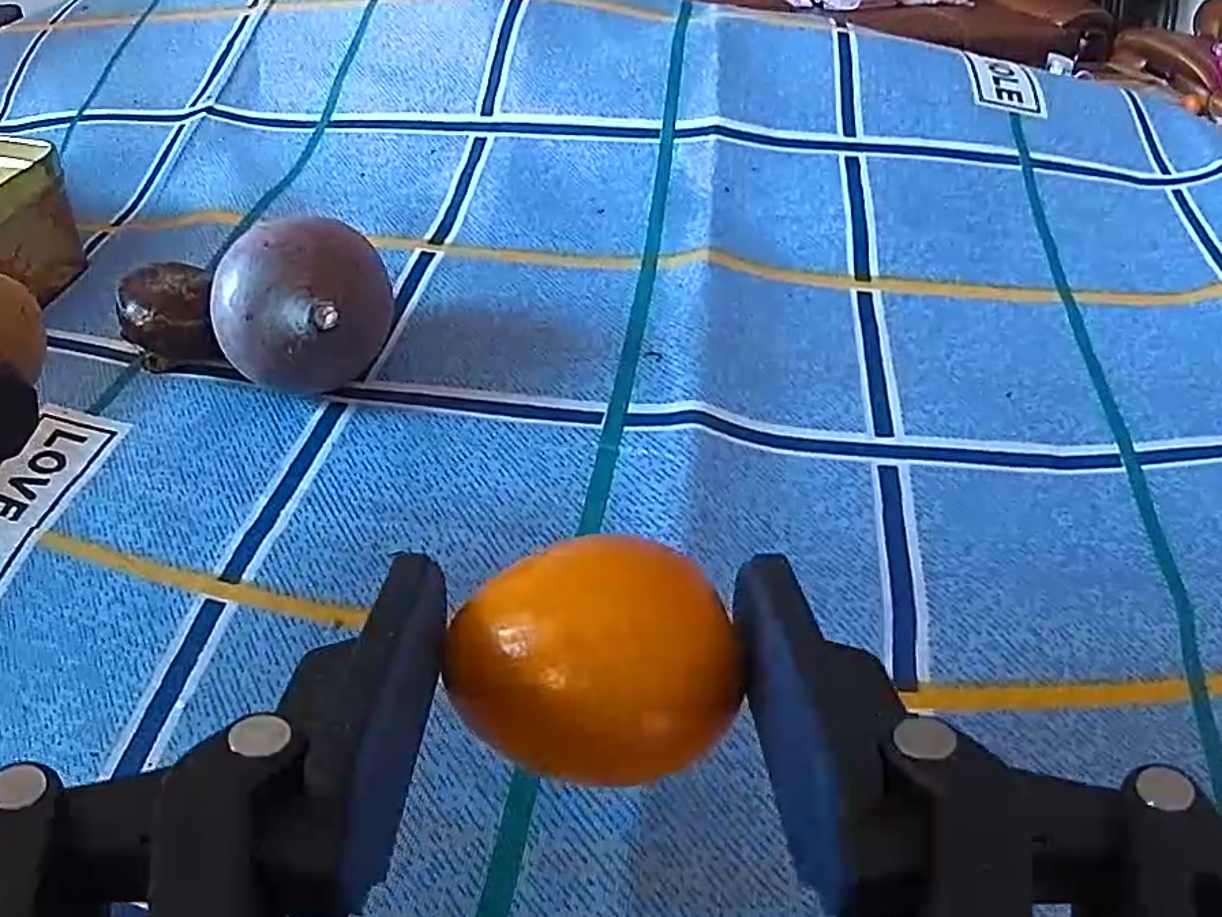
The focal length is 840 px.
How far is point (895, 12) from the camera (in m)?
2.342
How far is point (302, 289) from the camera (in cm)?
20.7
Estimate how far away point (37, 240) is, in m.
0.261
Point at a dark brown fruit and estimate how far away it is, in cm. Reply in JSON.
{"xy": [297, 291], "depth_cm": 20.7}
